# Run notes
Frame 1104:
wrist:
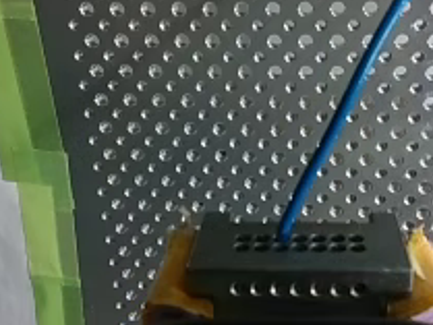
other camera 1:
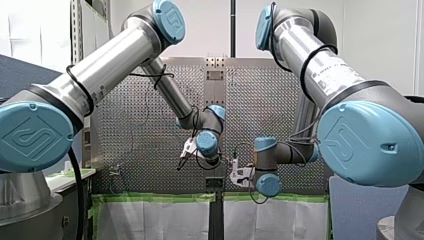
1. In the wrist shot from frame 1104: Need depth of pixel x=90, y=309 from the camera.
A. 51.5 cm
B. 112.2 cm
A
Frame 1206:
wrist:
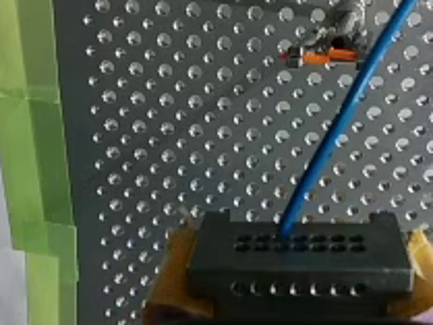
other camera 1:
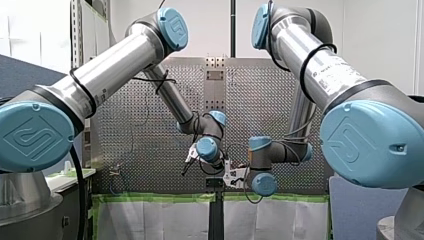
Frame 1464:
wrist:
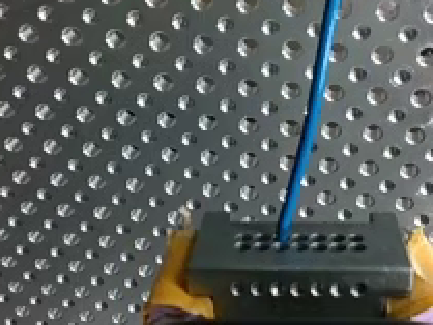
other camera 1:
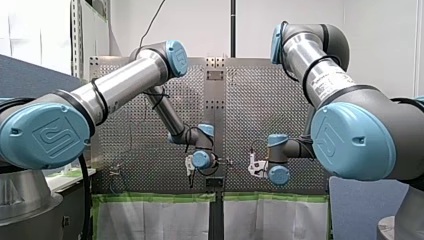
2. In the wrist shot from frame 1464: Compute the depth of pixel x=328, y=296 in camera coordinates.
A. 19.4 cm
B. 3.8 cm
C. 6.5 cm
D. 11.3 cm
D
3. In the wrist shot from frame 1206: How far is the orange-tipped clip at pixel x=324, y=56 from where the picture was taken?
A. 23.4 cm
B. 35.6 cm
A
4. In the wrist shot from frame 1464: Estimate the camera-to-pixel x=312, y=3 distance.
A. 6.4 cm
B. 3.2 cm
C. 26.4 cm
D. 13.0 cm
C
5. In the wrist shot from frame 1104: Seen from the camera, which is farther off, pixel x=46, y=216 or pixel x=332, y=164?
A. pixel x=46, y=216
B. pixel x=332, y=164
A
